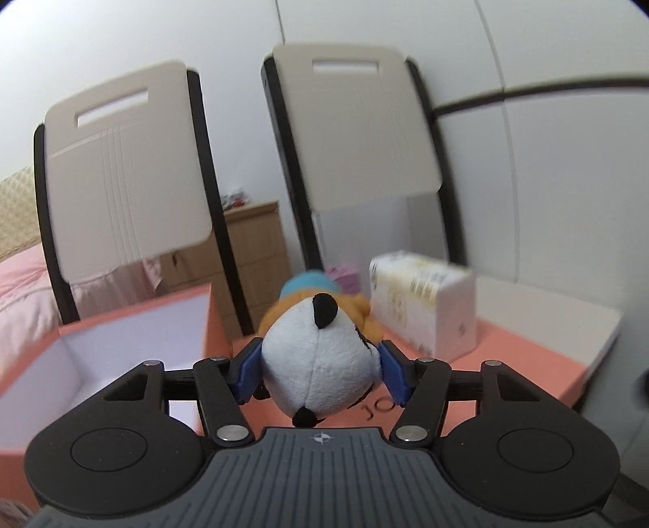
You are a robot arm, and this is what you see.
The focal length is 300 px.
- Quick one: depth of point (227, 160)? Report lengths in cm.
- About 119.9 cm
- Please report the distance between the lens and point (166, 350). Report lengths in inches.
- About 16.2 in
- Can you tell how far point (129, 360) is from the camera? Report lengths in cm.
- About 39.5 cm
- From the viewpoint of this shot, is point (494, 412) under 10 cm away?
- Yes
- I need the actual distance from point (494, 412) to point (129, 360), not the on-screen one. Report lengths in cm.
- About 49.0 cm
